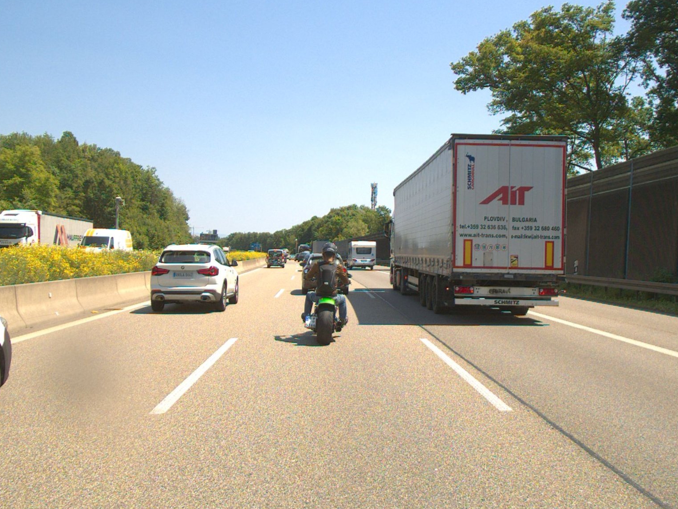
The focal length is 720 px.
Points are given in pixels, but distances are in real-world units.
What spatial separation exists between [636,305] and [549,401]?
15.9 metres

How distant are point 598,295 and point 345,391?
20355 millimetres

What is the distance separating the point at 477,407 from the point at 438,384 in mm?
1211

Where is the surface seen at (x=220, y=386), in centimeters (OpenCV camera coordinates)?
(-135, 143, 817)

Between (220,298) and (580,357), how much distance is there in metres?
9.85

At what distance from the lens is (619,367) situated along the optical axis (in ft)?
31.8

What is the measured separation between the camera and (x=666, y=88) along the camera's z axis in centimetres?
4936

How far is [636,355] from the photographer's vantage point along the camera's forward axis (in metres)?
11.0

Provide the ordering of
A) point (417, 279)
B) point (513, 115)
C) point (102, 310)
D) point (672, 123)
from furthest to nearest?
point (513, 115) > point (672, 123) > point (417, 279) > point (102, 310)

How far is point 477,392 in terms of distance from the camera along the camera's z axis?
7.94 meters

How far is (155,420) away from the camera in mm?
6533

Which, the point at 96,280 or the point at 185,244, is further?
the point at 96,280

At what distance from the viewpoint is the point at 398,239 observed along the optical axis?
2818cm

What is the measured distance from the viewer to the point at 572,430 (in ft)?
20.5

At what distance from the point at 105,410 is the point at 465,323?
1031cm

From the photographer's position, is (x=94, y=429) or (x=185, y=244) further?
(x=185, y=244)

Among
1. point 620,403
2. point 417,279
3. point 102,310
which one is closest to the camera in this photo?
point 620,403

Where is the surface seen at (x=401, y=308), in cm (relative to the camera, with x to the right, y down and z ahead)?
(176, 143, 2004)

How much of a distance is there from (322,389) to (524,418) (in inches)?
94.2

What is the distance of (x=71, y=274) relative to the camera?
705 inches

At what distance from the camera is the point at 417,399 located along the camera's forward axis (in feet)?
24.7

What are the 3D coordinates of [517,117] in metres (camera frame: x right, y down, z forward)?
(15.68, -11.46, 62.82)

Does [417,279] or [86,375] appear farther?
[417,279]
